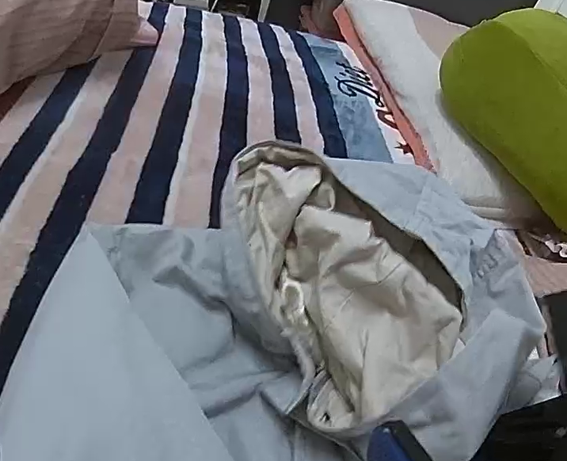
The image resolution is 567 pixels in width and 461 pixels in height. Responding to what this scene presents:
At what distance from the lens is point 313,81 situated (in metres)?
0.778

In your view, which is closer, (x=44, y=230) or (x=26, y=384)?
(x=26, y=384)

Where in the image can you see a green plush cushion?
(552, 128)

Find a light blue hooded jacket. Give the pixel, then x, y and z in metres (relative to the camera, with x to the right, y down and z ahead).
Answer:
(156,437), at (-0.068, 0.115, 0.245)

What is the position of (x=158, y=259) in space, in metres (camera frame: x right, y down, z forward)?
(-0.095, 0.022, 0.363)

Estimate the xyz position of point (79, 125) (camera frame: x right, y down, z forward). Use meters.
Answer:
(-0.224, -0.124, 0.505)

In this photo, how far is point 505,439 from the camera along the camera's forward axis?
11.04 inches

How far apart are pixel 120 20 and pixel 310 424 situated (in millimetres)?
526

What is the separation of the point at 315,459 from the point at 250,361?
0.082 m

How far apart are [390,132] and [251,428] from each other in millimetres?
538

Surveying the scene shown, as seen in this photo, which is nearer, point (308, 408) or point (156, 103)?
point (308, 408)

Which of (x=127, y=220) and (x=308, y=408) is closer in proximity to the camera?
(x=308, y=408)

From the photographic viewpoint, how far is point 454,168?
2.055ft

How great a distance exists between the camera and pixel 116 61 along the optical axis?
2.078 ft

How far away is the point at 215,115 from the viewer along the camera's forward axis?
60.2 cm

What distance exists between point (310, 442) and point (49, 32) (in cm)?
49.8

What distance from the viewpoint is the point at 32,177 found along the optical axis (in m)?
0.421

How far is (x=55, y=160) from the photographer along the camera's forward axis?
1.471ft

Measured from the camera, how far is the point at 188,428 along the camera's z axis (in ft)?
0.844
